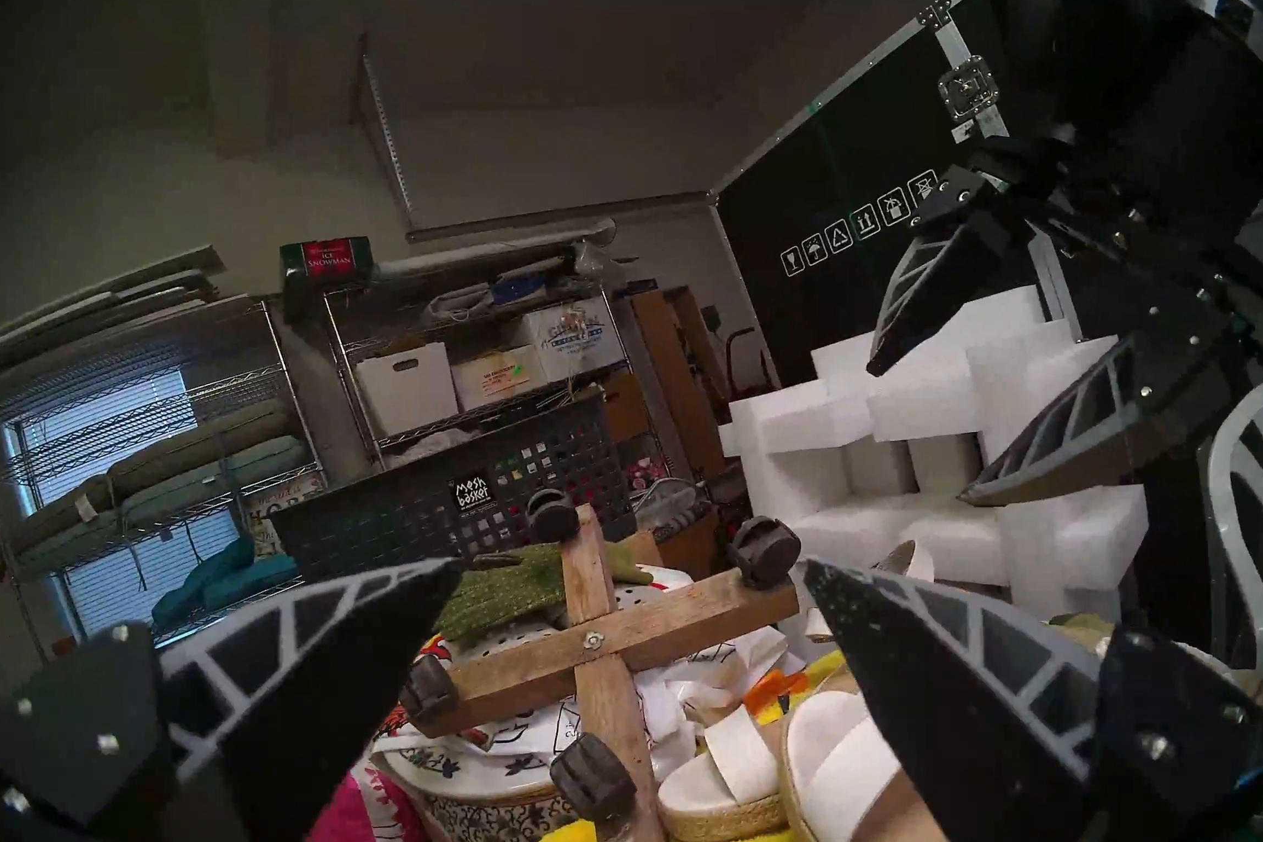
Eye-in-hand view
the strap located at column 735, row 744 width, estimated: 0.032 m
the wooden caster cross distance from viewpoint: 0.290 m
distance between the strap located at column 735, row 744 and the wooden caster cross located at column 604, row 774: 0.082 m
the strap located at column 735, row 744 camera depth: 0.308 m
